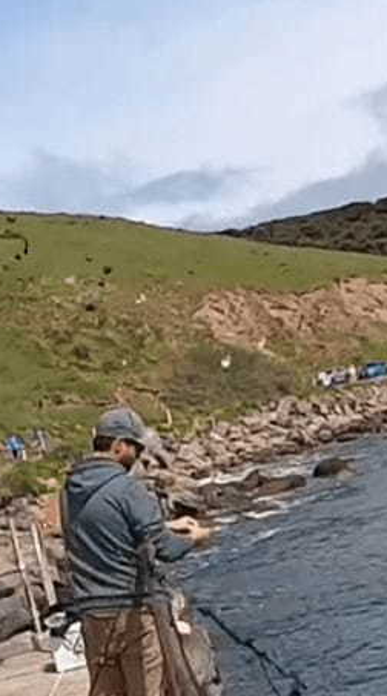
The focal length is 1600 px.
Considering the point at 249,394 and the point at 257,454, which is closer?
the point at 257,454

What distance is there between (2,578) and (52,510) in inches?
400

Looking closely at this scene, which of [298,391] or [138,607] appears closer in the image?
[138,607]

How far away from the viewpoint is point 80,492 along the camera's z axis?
8.92 metres

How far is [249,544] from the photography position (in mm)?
35425

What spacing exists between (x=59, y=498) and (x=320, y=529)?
26.2m

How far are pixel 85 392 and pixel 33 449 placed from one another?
10.7 meters

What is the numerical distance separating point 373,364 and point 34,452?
22.8 metres

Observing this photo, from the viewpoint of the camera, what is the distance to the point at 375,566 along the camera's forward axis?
1127 inches

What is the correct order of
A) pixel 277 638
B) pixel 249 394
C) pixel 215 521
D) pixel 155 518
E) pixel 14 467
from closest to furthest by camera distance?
pixel 155 518, pixel 277 638, pixel 215 521, pixel 14 467, pixel 249 394

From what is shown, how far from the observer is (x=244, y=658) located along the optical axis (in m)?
22.5

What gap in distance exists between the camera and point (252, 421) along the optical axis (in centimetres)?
6355

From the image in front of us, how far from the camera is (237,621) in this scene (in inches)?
1025

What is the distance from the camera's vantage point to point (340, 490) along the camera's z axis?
42765 mm

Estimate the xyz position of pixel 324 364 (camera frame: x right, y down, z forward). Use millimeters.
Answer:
(6337, 844, 77904)

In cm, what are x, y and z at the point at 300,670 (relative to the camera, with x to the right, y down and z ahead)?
(140, 422, 2077)

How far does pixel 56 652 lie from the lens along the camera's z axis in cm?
1529

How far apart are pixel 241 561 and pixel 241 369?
42.0 meters

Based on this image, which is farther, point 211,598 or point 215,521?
point 215,521

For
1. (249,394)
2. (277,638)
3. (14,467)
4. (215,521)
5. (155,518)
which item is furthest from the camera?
(249,394)

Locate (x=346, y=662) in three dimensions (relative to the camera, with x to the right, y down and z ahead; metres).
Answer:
(2.00, 4.10, 20.70)

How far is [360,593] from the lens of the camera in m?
26.2

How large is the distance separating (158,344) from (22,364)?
28.3 ft
